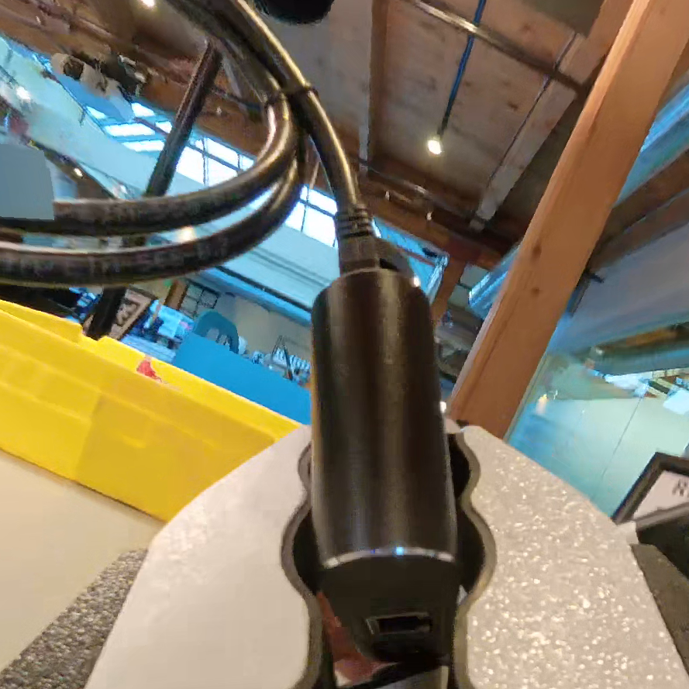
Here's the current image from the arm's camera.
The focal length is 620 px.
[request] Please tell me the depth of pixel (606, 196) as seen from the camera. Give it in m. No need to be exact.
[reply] 1.87
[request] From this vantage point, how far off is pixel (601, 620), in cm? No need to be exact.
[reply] 7
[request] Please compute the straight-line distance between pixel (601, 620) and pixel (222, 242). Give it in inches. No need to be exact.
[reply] 4
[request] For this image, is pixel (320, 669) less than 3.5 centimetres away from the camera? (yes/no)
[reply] No
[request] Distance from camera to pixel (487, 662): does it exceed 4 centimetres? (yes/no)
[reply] Yes
